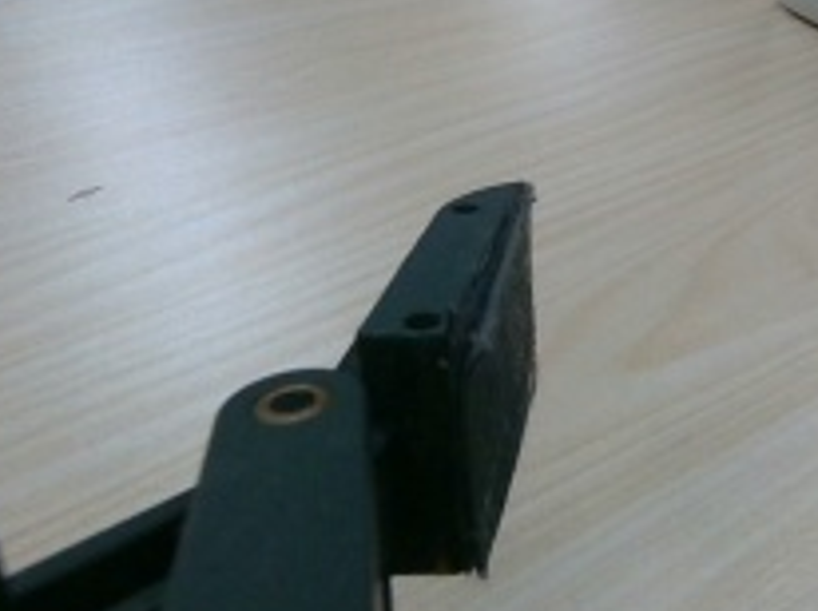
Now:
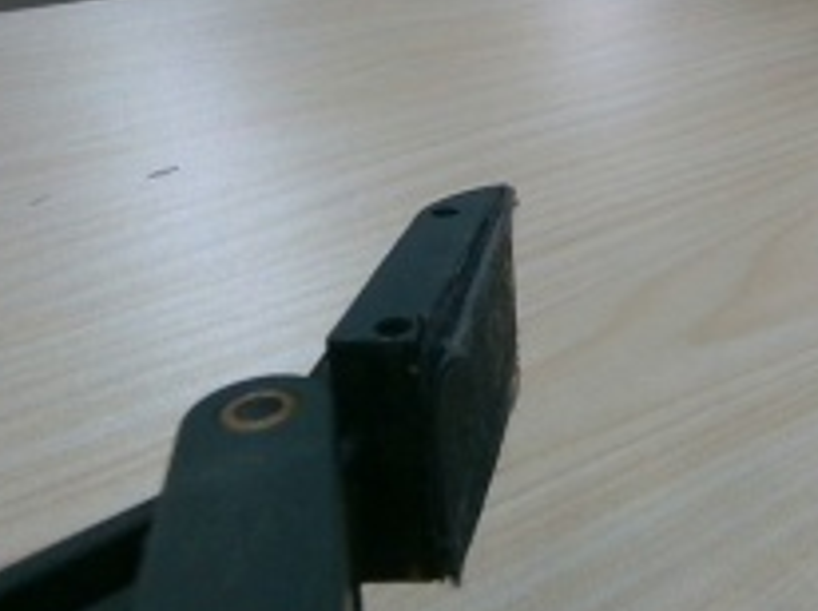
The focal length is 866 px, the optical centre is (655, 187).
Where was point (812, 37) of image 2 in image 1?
[754, 21]
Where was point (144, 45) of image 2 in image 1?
[63, 46]
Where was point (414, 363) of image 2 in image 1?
on the gripper
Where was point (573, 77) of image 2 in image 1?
[512, 72]
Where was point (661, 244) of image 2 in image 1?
[598, 258]
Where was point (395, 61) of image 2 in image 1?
[327, 58]
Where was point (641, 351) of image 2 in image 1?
[576, 378]
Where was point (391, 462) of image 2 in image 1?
on the gripper
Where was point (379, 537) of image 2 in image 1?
on the gripper
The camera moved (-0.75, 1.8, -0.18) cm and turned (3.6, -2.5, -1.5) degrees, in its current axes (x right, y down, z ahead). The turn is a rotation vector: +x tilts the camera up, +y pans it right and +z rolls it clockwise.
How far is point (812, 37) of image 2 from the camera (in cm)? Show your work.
Match in image 1: (754, 21)
Lens distortion: small
With the camera's turn undone = (754, 21) rotated by (-3.6, 2.5, 1.5) degrees = (795, 79)
Disparity in y = 79 − 37 = 42 px
Pixels from centre = 79 − 187 = -108 px
Depth = (focal length × move down − pixels from centre × move ahead) / disparity = (866 × 1.8 − (-108) × (-0.18)) / 42 = (1558.8 − 19.44) / 42 = 1539.36 / 42 = 36.7 cm
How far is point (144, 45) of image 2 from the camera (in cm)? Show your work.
Match in image 1: (63, 46)
Lens distortion: small
With the camera's turn undone = (63, 46) rotated by (-3.6, 2.5, 1.5) degrees = (125, 90)
Disparity in y = 90 − 45 = 45 px
Pixels from centre = 90 − 187 = -97 px
Depth = (focal length × move down − pixels from centre × move ahead) / disparity = (866 × 1.8 − (-97) × (-0.18)) / 45 = (1558.8 − 17.46) / 45 = 1541.34 / 45 = 34.3 cm
